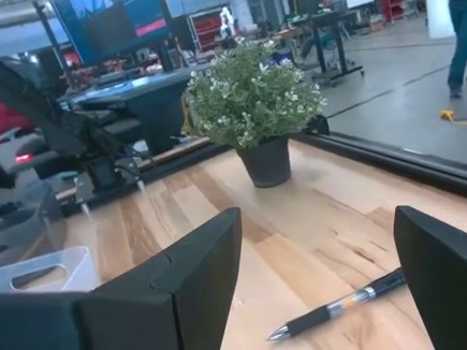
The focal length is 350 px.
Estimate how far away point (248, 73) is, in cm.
48.1
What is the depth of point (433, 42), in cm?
533.4
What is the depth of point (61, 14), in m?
1.289
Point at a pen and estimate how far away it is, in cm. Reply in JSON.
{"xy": [392, 280], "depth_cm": 30.5}
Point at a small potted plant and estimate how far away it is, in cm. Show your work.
Pixel: (251, 99)
Endpoints: (226, 144), (291, 62)
Size in the image = √((291 - 226)² + (144 - 62)²) = 105 px
Actual size ≈ 15.1 cm
Depth = focal length × actual size / size in the image = 350 × 15.1 / 105 = 50.3 cm
